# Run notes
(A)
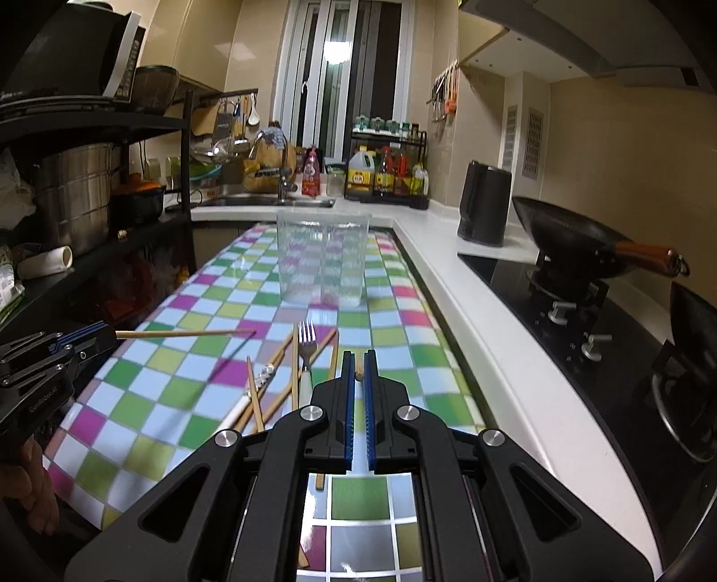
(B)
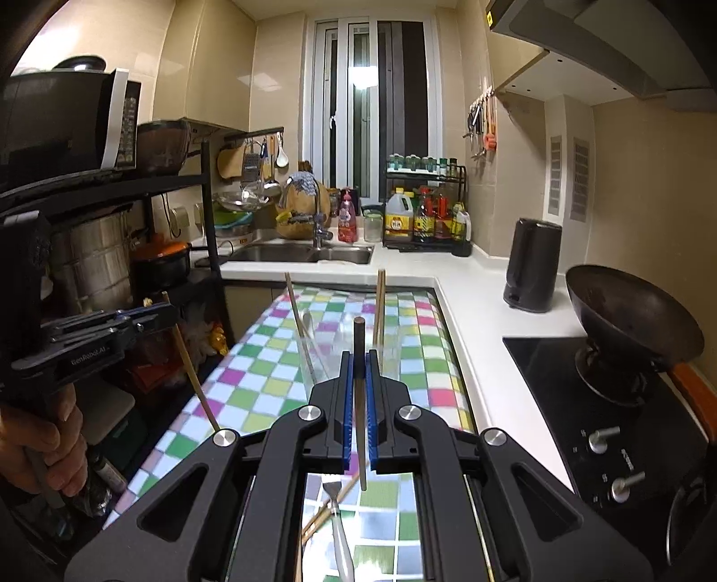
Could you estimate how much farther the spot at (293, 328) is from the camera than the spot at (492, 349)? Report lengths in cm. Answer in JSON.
{"result_cm": 18.3}
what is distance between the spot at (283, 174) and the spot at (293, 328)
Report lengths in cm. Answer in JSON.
{"result_cm": 104.3}
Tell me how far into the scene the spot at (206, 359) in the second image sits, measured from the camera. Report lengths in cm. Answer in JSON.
{"result_cm": 102.7}
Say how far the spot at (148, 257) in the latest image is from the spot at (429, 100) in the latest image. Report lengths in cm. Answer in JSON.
{"result_cm": 151.5}
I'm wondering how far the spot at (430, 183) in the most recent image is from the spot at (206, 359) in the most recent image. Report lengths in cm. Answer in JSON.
{"result_cm": 133.3}
